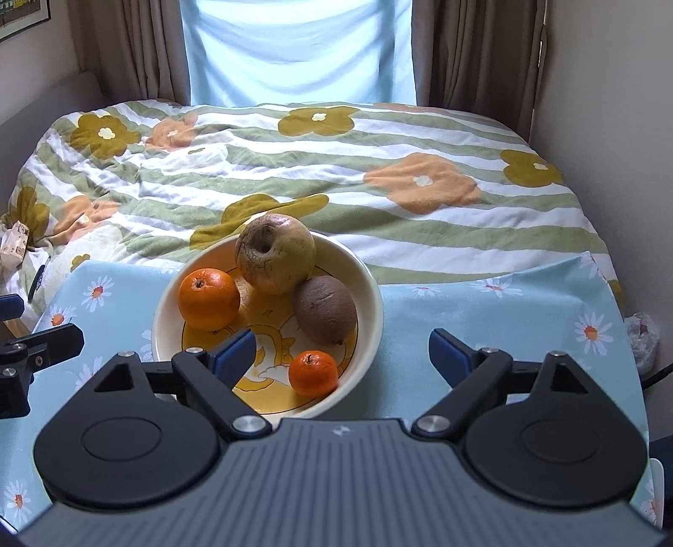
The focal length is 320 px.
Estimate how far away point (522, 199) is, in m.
0.67
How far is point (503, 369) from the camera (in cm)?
7.7
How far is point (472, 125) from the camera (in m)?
0.99
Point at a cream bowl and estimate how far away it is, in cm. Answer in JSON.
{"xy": [372, 290], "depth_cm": 25.6}
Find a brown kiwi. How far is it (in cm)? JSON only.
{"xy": [325, 310], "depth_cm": 23.8}
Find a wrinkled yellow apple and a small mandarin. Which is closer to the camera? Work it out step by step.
Wrinkled yellow apple: pixel (276, 253), depth ≈ 25.0 cm
Small mandarin: pixel (313, 373), depth ≈ 20.7 cm
Depths: 20.7 < 25.0
Closer to the camera: small mandarin
